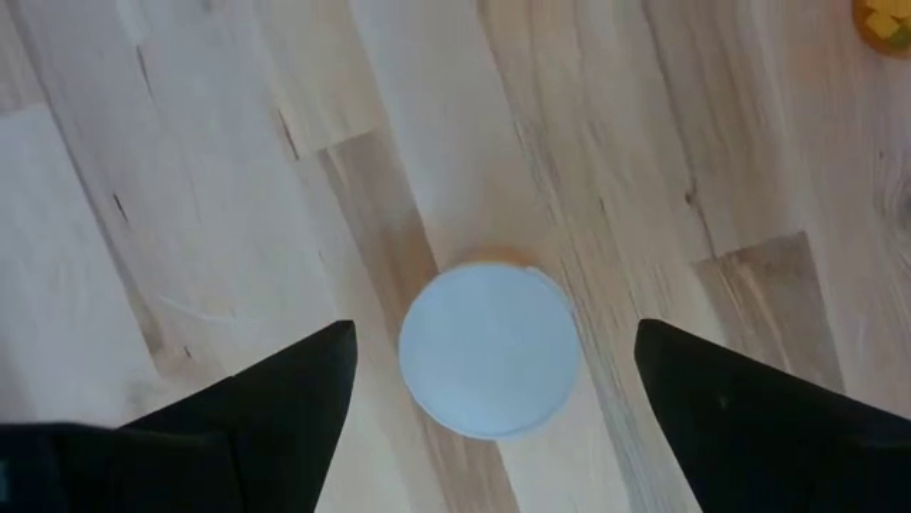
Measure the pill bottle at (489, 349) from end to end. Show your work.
Real span ≈ 4.4 cm
Edges: (402, 371), (576, 328)
Apparent span = √((576 − 402)² + (371 − 328)²) = 179 px
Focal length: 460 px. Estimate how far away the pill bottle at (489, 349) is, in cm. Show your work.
Depth = focal length × real span ÷ apparent span = 460 × 4.4 ÷ 179 = 11.3 cm
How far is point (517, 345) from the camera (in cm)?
11.2
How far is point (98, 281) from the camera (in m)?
0.19
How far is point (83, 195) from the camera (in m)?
0.19
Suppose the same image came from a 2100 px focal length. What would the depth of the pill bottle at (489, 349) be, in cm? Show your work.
Depth = focal length × real span ÷ apparent span = 2100 × 4.4 ÷ 179 = 51.6 cm
